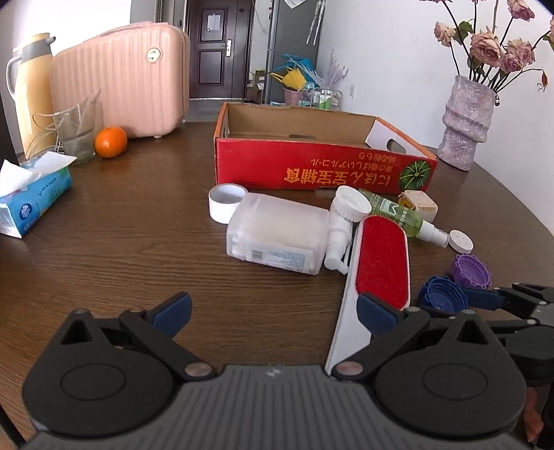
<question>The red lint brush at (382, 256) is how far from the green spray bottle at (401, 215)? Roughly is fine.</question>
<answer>0.09 m</answer>
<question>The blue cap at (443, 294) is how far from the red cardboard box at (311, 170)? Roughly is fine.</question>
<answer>0.21 m</answer>
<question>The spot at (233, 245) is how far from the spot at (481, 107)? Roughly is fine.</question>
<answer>0.64 m</answer>
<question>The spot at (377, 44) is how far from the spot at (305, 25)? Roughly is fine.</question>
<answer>1.49 m</answer>
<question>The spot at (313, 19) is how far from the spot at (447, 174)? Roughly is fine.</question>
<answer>2.74 m</answer>
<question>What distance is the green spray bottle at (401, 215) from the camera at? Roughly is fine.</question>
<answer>0.27 m</answer>
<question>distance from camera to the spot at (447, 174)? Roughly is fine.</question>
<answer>0.49 m</answer>
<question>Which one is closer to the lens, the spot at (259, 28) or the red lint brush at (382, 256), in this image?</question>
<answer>the red lint brush at (382, 256)</answer>
